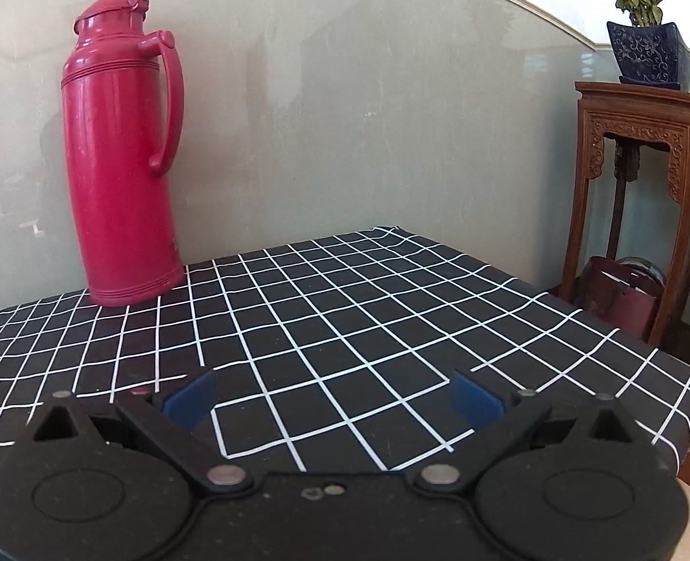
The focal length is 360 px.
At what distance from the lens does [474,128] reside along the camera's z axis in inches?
26.19

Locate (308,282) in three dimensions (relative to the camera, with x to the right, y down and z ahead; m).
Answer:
(-0.042, 0.002, 0.414)

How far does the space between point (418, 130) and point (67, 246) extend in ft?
2.009

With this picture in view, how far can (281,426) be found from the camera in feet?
0.676

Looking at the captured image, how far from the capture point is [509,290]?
0.363m

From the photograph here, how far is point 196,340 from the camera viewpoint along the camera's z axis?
11.79 inches

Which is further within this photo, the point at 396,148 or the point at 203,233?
the point at 396,148

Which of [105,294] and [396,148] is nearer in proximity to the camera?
[105,294]

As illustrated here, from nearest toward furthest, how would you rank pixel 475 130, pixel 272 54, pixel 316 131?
pixel 272 54, pixel 316 131, pixel 475 130

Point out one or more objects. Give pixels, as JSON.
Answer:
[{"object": "potted plant", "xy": [648, 47]}]

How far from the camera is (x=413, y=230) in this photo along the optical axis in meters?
0.671

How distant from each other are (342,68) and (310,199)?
0.737ft

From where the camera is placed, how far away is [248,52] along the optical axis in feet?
1.453

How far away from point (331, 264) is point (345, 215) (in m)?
0.159

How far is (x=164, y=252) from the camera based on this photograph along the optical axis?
0.392 metres

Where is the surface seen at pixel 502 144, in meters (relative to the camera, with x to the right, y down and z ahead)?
(0.352, -0.302, 0.715)

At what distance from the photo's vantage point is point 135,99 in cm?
31.2

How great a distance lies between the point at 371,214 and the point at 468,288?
0.934 ft
